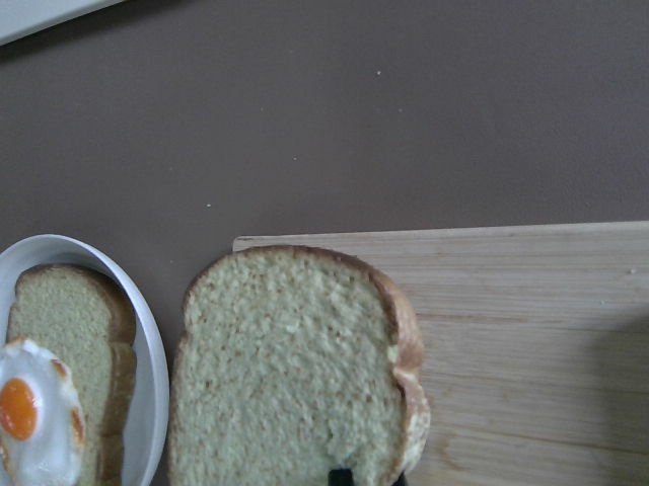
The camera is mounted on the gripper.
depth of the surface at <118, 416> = 30 cm
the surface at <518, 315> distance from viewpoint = 20 cm
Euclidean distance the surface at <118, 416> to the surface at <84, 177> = 17 cm
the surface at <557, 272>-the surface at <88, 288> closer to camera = the surface at <557, 272>
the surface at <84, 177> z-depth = 34 cm
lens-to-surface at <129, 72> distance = 32 cm
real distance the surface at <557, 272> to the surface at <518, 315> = 2 cm
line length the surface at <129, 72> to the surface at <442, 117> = 22 cm
